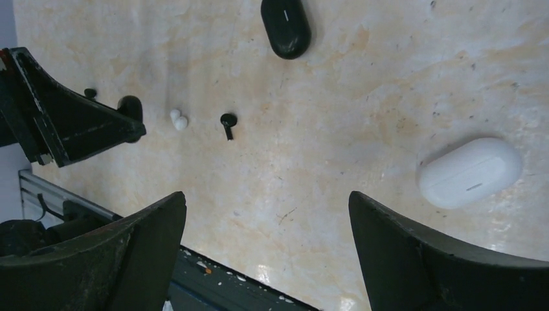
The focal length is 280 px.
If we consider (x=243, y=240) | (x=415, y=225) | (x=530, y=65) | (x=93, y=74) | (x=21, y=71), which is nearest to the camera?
(x=415, y=225)

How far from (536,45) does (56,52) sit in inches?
25.46

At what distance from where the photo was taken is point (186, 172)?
375mm

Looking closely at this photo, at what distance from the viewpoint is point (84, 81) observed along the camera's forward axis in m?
0.459

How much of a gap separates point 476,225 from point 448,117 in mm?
89

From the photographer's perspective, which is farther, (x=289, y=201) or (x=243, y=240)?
(x=243, y=240)

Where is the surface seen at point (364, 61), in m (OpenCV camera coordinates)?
(0.078, -0.083, 0.243)

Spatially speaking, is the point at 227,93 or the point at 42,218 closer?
the point at 227,93

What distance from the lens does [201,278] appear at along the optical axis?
0.390 metres

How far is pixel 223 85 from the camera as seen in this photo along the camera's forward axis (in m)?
0.321

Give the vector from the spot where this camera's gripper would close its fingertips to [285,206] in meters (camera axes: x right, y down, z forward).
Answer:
(0.015, 0.033, 0.158)

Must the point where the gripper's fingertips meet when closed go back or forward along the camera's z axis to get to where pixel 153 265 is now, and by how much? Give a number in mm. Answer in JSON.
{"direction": "back", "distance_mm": 43}

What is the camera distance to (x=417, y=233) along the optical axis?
0.089m

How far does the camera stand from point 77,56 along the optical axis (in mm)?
459

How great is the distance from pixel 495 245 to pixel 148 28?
17.41 inches

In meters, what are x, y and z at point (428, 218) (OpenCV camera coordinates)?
(0.132, 0.052, 0.238)

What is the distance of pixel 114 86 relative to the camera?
421mm

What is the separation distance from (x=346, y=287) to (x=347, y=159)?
0.134m

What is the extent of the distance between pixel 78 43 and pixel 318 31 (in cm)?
41.5

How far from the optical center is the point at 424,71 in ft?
0.729

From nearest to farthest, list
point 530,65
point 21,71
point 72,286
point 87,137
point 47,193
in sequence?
point 72,286 < point 530,65 < point 21,71 < point 87,137 < point 47,193

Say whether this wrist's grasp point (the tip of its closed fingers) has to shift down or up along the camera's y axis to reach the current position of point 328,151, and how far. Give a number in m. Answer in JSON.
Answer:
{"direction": "up", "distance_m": 0.026}

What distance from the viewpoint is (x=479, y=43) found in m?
0.202

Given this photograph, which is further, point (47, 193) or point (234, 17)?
point (47, 193)

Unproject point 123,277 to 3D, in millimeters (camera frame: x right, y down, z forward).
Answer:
(-46, 37, 85)

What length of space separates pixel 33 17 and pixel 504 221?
0.749m

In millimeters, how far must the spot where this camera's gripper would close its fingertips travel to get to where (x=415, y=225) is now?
74
